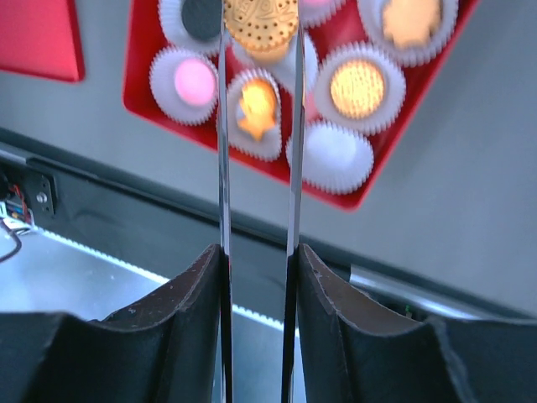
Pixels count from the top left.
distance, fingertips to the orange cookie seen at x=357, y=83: 20.9 centimeters
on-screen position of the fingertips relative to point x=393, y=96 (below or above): below
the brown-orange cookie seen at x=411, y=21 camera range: 25.7 centimeters
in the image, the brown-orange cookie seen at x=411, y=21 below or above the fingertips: above
